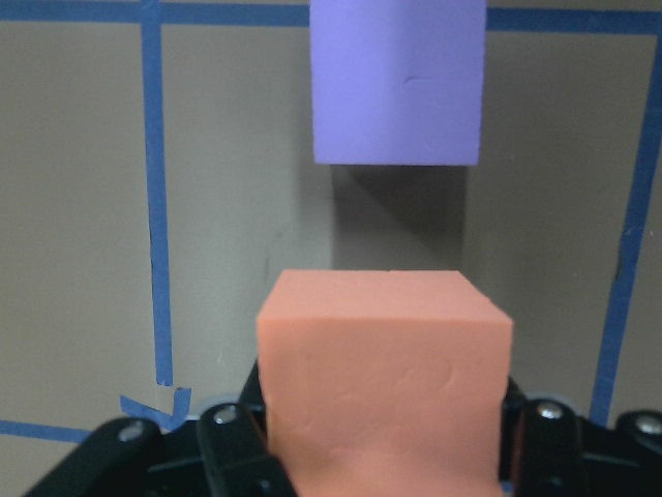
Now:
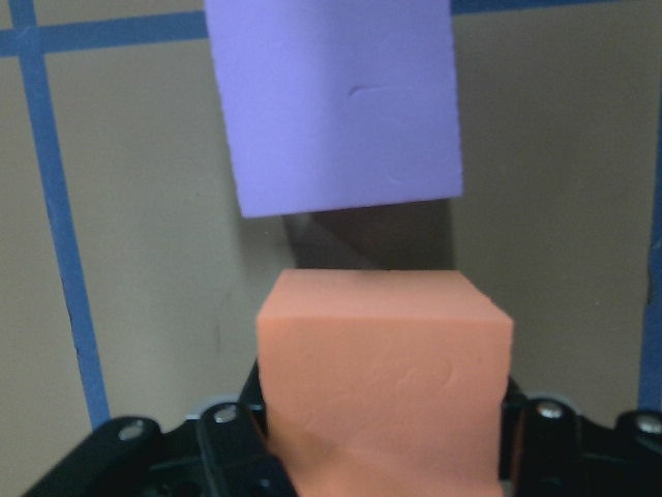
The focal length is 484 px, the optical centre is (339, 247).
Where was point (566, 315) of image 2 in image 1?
[549, 281]
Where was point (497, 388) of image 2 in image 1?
moved
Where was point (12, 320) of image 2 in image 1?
[104, 235]
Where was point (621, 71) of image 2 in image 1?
[614, 90]
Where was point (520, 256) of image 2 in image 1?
[518, 229]
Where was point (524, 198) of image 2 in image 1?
[526, 182]
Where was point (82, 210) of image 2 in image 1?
[173, 152]
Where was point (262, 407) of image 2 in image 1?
on the gripper
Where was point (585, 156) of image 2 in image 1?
[579, 155]
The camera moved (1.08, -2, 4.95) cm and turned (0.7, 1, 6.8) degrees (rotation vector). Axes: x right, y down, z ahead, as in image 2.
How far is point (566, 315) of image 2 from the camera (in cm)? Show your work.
Same point in image 1: (549, 281)
Lens distortion: small
Corrected for the turn = (549, 281) rotated by (-0.7, -1, -6.8) degrees = (542, 262)
Disparity in y = 262 − 315 = -53 px
Pixels from centre = 262 − 247 = 15 px
Depth = (focal length × move down − pixels from centre × move ahead) ÷ disparity = (484 × (-2) − 15 × 4.95) ÷ (-53) = (-968 − 74.25) ÷ (-53) = -1042.25 ÷ (-53) = 19.7 cm
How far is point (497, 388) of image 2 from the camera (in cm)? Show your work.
Same point in image 1: it moved, so can't triangulate
Depth ≈ 11.6 cm
